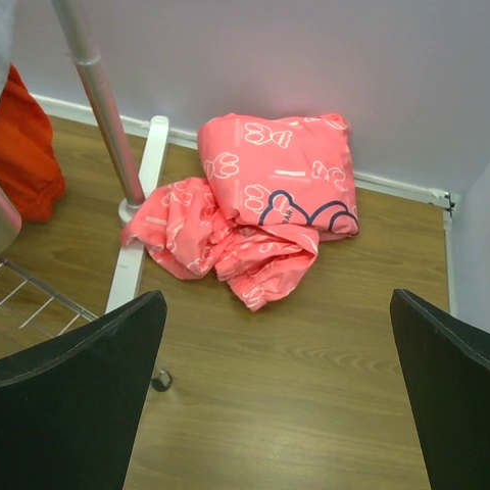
Is the orange cloth @ x=15, y=148 positioned on the right of my jaws? Nope
Horizontally in the photo, is the path from the orange cloth @ x=15, y=148 to the pink cloth @ x=276, y=194 to the right or to the left? Right
